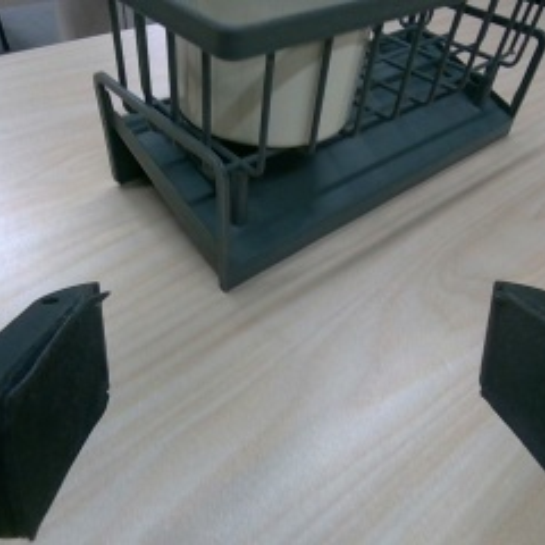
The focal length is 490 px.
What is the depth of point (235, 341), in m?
0.189
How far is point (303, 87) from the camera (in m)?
0.178
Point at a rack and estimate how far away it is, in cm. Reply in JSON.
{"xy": [257, 196], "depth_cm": 22.0}
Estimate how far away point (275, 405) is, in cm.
17.2
